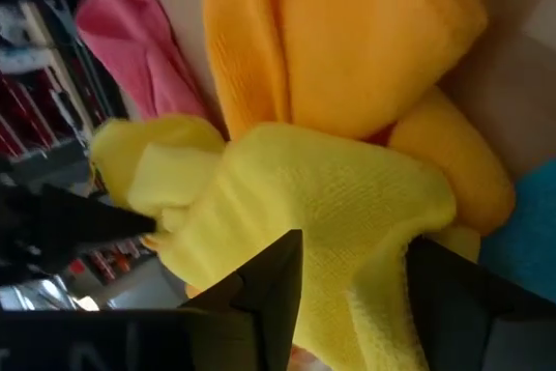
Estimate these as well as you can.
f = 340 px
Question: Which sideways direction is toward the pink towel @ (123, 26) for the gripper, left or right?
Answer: left

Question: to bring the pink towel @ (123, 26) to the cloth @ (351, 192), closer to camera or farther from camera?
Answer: closer

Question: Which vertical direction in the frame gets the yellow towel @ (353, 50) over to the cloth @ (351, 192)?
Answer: down

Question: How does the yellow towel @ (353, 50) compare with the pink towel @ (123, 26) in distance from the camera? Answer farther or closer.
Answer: closer

